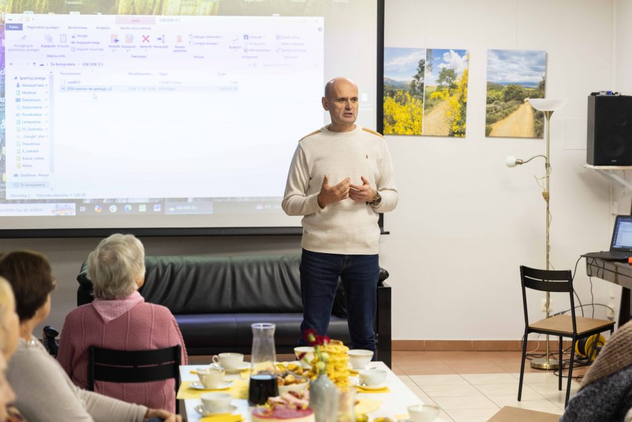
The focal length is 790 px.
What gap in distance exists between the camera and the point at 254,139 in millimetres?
5539

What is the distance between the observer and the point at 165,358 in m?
2.68

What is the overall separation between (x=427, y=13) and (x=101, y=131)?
2.51 metres

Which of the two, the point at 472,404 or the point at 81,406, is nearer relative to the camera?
the point at 81,406

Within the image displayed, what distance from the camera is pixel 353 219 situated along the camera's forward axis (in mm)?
3641

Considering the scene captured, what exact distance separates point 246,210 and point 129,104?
3.57 ft

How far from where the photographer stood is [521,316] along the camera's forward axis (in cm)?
605

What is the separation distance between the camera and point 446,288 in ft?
19.6

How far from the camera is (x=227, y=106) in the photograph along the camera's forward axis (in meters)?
5.51

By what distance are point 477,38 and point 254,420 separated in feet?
14.6

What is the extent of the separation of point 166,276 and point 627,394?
3743 millimetres

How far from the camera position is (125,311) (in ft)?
8.89

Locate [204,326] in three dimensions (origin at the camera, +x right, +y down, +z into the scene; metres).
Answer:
(-0.69, 0.71, 4.87)

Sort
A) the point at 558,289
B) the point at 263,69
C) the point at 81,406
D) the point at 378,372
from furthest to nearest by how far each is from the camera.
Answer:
the point at 263,69 > the point at 558,289 > the point at 378,372 > the point at 81,406

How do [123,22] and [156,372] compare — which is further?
[123,22]

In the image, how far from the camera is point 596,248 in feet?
20.0

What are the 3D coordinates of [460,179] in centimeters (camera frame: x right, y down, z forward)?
(109, -24, 593)

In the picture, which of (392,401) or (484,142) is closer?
(392,401)

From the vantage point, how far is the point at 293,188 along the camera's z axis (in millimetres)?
3732

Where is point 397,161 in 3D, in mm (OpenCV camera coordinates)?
(605, -367, 5875)

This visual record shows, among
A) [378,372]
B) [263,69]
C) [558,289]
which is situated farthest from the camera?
[263,69]

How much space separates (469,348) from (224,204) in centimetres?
218

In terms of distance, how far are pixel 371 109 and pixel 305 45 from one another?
655 mm
